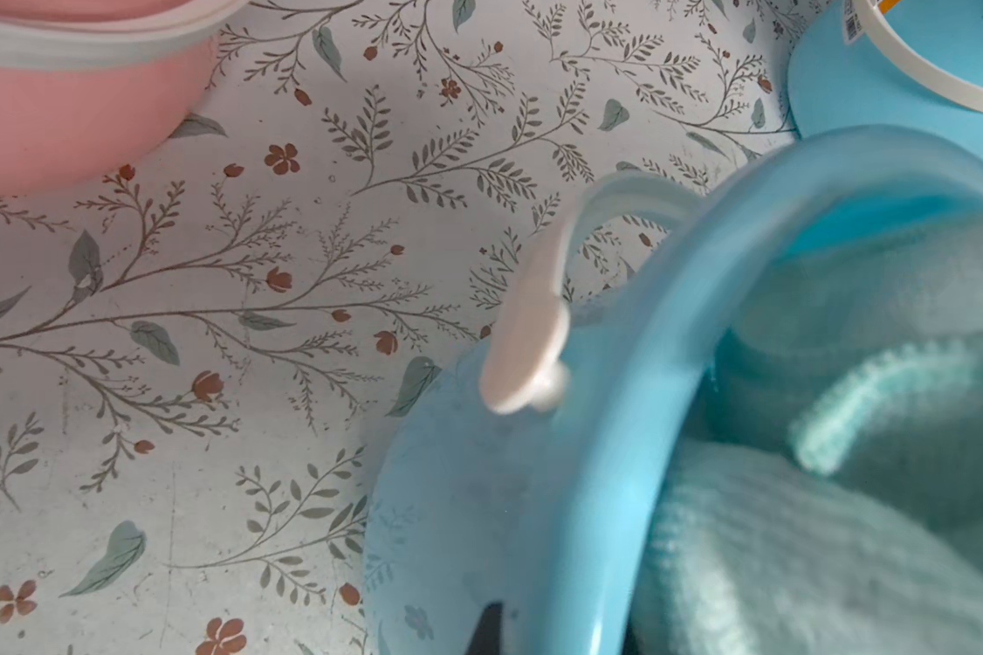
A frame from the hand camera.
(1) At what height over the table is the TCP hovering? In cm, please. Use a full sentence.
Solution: To bring its tips level with the table, the hand must descend 18.5 centimeters.
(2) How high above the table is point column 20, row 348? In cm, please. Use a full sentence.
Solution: Point column 20, row 348 is 0.0 centimeters above the table.
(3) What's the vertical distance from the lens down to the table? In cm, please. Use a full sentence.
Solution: The lens's height over the table is 28.1 centimeters.
